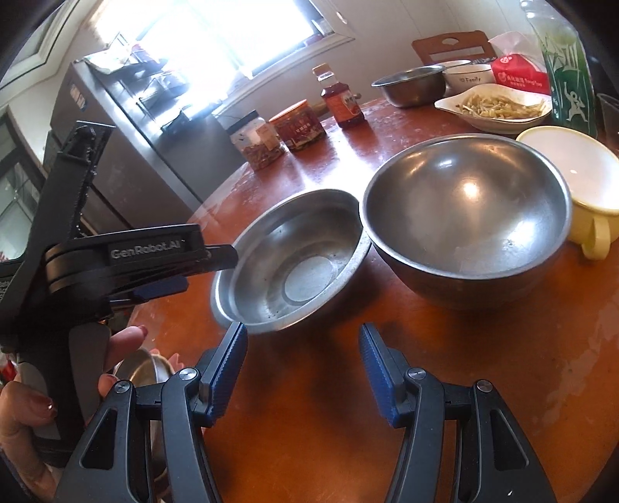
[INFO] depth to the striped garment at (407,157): no striped garment in this image
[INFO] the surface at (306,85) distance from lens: 1033 millimeters
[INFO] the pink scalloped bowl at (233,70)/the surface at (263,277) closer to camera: not visible
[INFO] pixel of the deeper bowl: (468,221)
